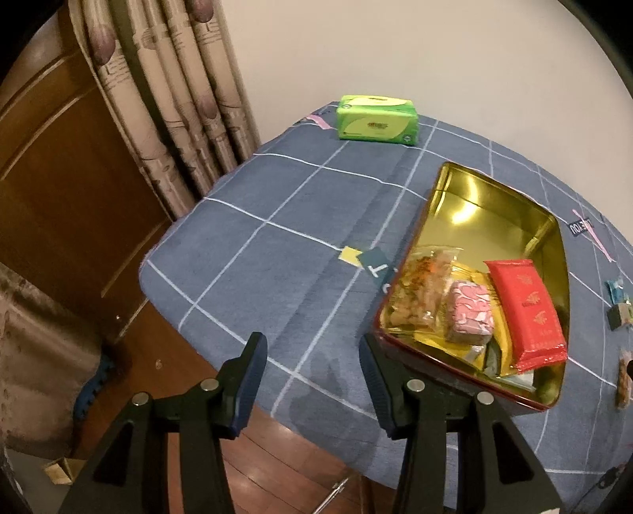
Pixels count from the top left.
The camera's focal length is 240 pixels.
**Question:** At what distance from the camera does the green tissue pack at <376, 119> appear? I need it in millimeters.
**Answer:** 319

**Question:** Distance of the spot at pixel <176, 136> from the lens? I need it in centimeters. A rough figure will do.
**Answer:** 54

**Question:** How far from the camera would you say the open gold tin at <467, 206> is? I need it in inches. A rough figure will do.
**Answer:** 10

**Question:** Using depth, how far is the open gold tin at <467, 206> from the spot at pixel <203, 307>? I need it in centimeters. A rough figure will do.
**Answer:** 33

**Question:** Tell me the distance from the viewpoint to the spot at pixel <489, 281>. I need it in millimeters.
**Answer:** 177

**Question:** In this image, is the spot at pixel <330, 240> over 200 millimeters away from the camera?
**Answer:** Yes

